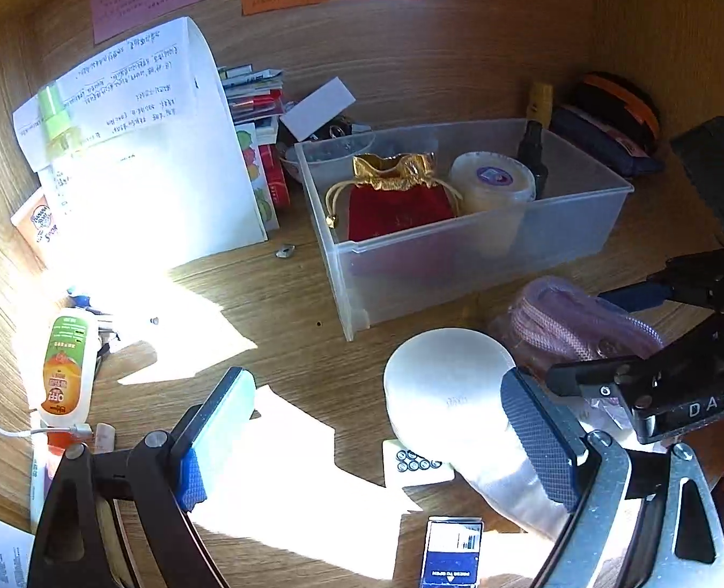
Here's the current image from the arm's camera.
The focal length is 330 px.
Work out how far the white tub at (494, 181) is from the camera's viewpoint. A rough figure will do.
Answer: 22cm
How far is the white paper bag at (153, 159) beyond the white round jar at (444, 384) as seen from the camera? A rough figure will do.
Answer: 7cm
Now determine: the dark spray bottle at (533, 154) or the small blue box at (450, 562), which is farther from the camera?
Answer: the dark spray bottle
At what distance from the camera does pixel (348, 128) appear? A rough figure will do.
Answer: 32cm
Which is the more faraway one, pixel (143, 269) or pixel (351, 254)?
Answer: pixel (143, 269)
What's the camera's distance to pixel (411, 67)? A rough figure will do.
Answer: 34cm
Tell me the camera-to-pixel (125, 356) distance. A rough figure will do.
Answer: 22cm
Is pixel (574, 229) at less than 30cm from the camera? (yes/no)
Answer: yes
